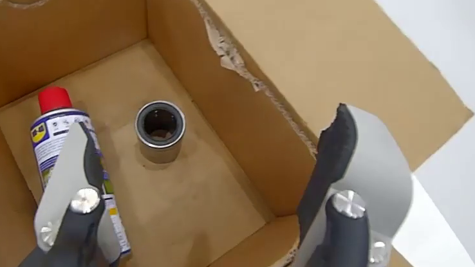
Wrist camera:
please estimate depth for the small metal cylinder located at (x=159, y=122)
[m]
0.356 m
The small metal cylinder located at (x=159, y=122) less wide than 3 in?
yes
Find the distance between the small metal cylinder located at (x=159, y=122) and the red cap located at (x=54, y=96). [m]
0.118 m
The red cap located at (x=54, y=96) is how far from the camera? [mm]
336 mm
